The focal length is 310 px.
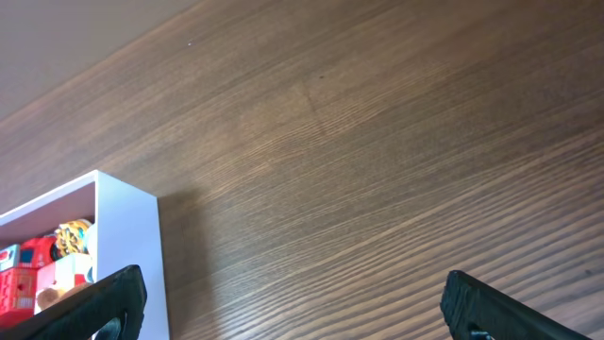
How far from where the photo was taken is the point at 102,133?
472 mm

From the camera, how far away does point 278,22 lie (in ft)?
1.50

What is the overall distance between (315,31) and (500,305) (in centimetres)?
42.0

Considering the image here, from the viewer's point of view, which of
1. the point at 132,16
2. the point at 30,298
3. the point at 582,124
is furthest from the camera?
the point at 132,16

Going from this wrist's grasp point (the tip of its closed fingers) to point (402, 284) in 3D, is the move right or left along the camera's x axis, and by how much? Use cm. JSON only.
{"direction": "right", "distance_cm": 9.1}

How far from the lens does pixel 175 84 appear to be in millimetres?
468

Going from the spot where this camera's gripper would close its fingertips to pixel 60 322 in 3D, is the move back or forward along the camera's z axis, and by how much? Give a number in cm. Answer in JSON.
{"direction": "back", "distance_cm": 3.3}

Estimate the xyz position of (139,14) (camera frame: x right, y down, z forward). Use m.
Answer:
(-0.276, -0.266, 0.523)

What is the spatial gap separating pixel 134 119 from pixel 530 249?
0.51 metres

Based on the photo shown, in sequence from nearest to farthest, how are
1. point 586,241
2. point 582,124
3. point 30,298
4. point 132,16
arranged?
point 586,241 < point 582,124 < point 30,298 < point 132,16

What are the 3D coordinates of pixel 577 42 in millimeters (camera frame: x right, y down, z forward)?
(282, -128, 309)

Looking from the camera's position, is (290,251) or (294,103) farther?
(294,103)

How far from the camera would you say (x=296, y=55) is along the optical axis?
417 millimetres

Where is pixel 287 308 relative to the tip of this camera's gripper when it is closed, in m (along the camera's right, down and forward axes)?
(-0.011, 0.096, 0.192)

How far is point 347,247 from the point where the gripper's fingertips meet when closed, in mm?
208

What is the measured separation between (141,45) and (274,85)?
299 mm

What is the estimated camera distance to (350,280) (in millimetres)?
281

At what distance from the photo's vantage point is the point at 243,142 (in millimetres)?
384

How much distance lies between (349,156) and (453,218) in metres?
0.12

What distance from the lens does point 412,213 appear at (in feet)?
0.95

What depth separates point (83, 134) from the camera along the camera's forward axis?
484 mm

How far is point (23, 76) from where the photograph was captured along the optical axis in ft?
1.75

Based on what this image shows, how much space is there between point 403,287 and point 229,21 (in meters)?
0.46

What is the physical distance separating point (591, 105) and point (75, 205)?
54.0 centimetres

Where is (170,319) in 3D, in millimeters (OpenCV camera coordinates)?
(-134, 156, 316)

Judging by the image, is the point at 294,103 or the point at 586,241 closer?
the point at 586,241

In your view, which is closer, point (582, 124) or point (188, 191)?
point (582, 124)
